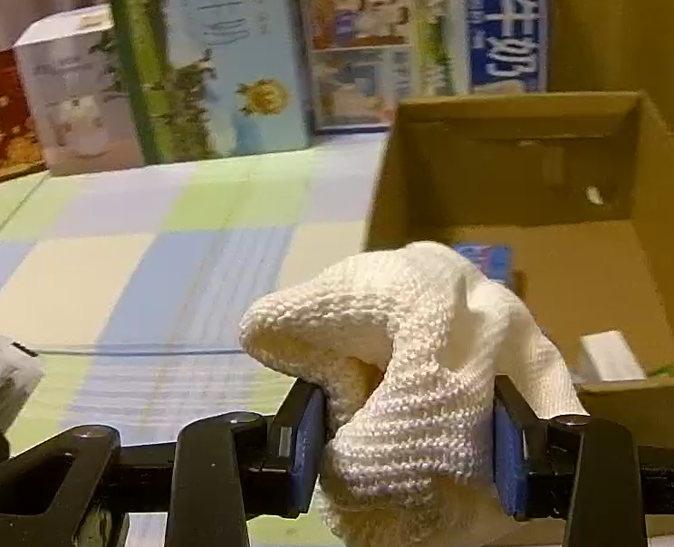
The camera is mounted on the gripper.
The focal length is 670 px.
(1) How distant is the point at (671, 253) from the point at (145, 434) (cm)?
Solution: ~40.7 cm
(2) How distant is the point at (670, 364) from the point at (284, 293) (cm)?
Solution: ~40.0 cm
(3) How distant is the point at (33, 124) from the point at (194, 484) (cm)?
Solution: ~83.5 cm
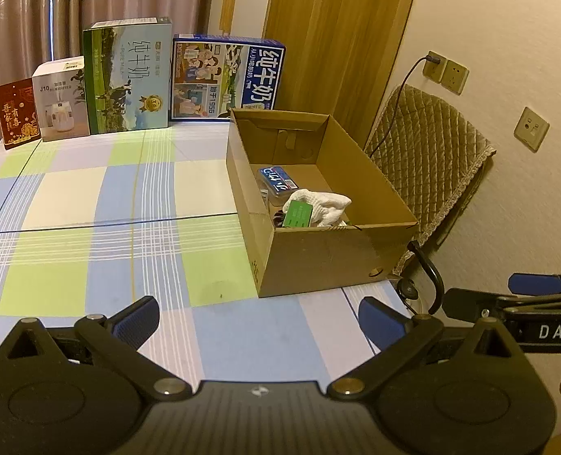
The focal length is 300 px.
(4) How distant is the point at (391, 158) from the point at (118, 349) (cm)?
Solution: ~101.8 cm
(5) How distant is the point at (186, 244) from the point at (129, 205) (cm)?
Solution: ~13.9 cm
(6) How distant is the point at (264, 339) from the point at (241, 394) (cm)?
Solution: ~32.8 cm
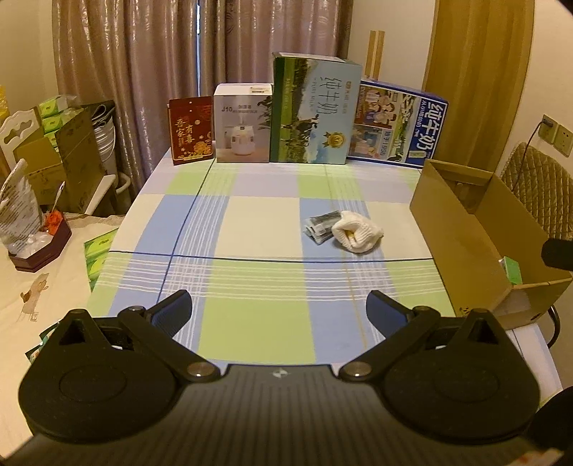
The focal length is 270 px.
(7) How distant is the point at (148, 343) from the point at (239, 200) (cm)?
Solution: ~48.9 cm
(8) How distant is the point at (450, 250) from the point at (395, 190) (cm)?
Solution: ~26.3 cm
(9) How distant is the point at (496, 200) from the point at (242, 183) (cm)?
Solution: ~60.5 cm
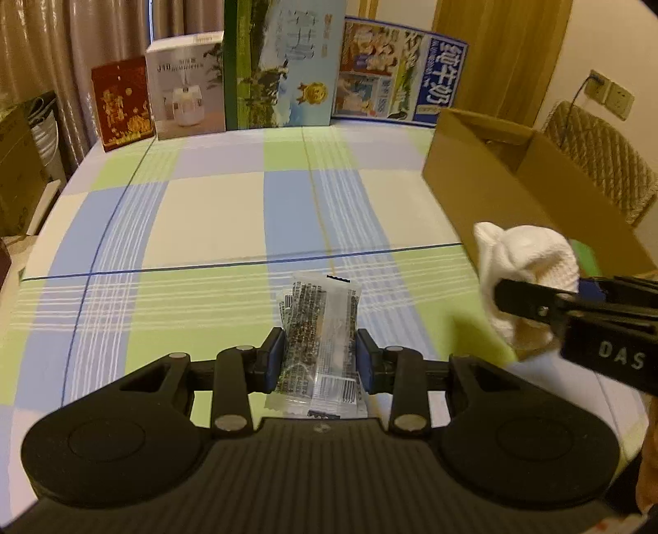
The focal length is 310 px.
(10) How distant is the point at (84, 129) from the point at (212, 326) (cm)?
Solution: ~152.7 cm
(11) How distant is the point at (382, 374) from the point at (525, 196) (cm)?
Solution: ~25.7 cm
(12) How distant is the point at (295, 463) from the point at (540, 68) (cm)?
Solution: ~110.6 cm
